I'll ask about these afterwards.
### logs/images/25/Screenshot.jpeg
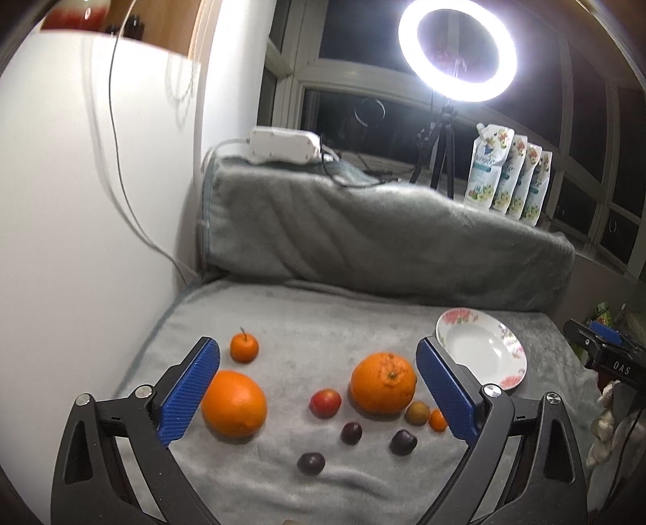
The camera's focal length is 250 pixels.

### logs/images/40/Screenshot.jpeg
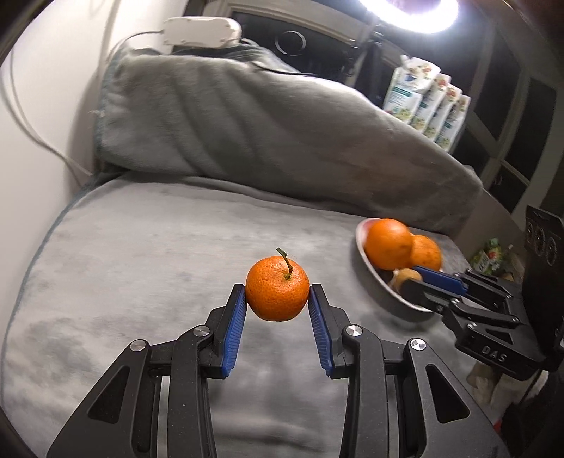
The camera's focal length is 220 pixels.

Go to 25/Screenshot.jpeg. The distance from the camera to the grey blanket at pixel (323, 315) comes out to 0.387 m.
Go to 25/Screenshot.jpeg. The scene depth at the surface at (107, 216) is 0.191 m.
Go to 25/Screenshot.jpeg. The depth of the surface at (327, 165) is 0.372 m.
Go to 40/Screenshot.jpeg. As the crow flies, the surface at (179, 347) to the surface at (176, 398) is 0.025 m.
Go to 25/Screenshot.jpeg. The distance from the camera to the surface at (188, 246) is 0.394 m.
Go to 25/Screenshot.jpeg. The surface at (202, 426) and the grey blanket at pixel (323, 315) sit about 0.245 m from each other.
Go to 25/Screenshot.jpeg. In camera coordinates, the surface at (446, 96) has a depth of 0.369 m.
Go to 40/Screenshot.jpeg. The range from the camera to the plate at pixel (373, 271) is 0.235 m.
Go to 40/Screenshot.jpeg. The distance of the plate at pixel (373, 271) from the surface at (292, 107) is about 0.228 m.
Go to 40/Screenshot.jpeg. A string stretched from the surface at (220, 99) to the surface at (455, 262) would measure 0.575 m.
